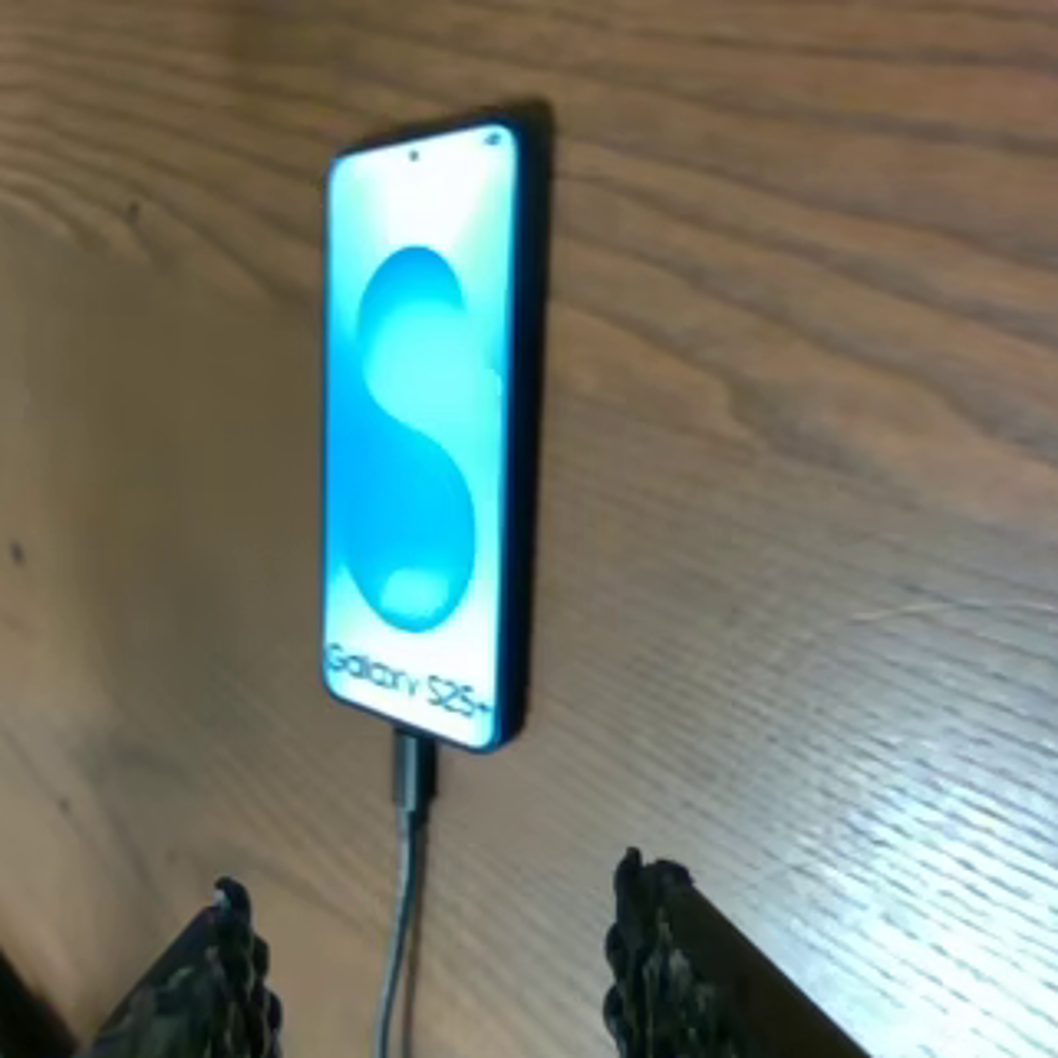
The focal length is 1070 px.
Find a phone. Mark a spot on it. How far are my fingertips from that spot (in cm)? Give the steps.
Where the fingertips would meet: at (402, 980), depth ~ 9.5 cm
Phone: at (440, 182), depth ~ 26.7 cm
Ahead = object depth - fingertip depth = 26.7 - 9.5 = 17.2 cm
Right of the fingertips ~ 0.9 cm
Down from the fingertips ~ -13.6 cm
Total distance = sqrt(ahead**2 + right**2 + down**2) = sqrt(17.2**2 + 0.9**2 + (-13.6)**2) = 21.9 cm
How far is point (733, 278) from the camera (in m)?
0.221
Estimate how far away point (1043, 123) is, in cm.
17.7
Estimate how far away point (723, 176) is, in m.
0.221
